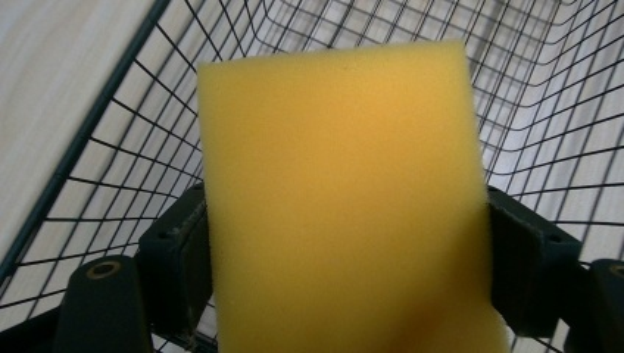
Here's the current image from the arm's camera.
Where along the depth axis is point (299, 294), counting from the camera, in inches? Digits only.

3.0

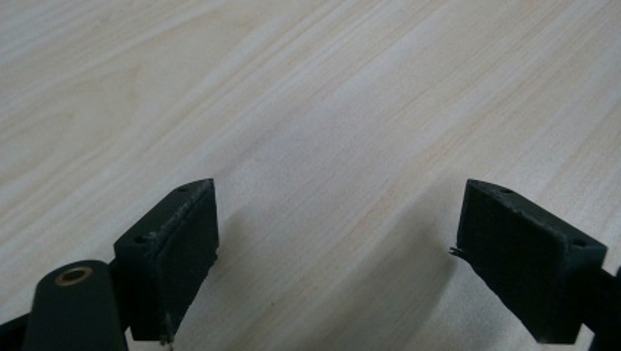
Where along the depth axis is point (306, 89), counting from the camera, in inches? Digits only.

5.2

